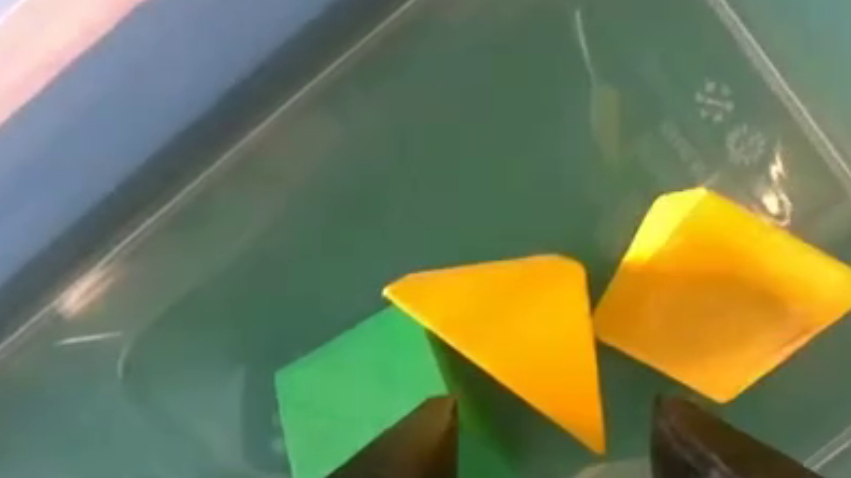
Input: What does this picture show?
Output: It shows a close view into a clear plastic container holding green and orange-yellow angular pieces, with two dark gripper tips reaching in from the bottom.
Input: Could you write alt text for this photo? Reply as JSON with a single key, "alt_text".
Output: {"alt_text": "Two orange-yellow angular pieces and a green one in a clear plastic container, with dark gripper tips at the bottom edge."}
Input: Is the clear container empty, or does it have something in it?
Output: It has a few brightly coloured pieces in it.
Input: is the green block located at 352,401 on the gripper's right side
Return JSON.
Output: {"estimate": false}
